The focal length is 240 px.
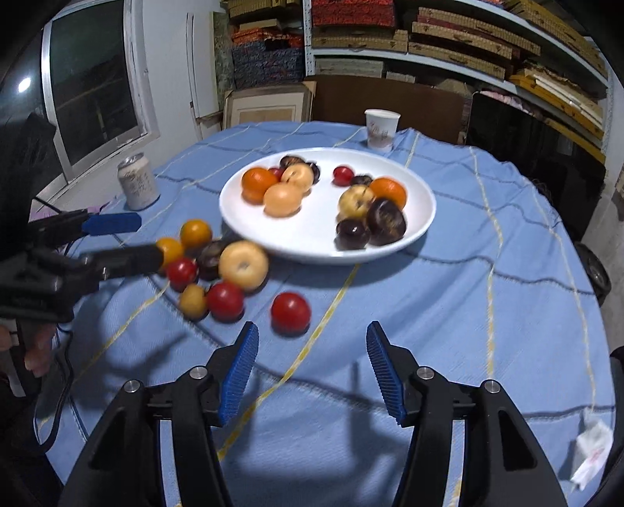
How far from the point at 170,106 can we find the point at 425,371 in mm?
1631

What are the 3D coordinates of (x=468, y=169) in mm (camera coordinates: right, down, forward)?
(331, -207, 405)

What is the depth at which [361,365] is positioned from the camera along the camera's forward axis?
159mm

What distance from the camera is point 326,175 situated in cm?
34.4

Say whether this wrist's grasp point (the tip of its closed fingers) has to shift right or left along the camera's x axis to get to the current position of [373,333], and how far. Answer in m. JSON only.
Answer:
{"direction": "right", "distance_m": 0.027}

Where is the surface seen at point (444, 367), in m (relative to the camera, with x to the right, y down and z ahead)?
(0.100, 0.078, 0.152)

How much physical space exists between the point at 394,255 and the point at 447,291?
0.221ft

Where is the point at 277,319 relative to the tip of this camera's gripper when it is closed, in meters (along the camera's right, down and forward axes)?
(-0.028, 0.002, 0.041)

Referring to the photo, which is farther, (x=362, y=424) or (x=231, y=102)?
(x=231, y=102)

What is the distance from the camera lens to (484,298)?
192 millimetres

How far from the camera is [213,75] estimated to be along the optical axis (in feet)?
3.70

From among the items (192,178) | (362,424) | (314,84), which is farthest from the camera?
(314,84)

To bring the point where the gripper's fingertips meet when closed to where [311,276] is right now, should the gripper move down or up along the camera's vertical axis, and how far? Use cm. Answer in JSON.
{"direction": "up", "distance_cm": 2.7}

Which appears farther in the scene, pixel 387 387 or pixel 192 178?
pixel 192 178

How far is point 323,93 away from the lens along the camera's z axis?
3.635 feet

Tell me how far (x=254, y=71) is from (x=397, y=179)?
157.7cm

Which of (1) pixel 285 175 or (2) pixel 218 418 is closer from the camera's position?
(2) pixel 218 418

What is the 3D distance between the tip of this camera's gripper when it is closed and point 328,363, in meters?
0.05

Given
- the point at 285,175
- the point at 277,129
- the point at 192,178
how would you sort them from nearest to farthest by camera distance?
the point at 285,175, the point at 192,178, the point at 277,129

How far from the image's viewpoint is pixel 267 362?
6.49 inches

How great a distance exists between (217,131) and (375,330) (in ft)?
5.85

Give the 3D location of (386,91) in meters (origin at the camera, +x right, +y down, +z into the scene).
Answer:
(0.385, -0.922, 0.979)

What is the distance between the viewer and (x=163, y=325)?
7.22 inches

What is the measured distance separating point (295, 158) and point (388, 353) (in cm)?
32.1

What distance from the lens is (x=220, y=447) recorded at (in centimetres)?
11.6

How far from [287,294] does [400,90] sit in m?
1.30

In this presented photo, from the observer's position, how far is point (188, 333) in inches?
7.09
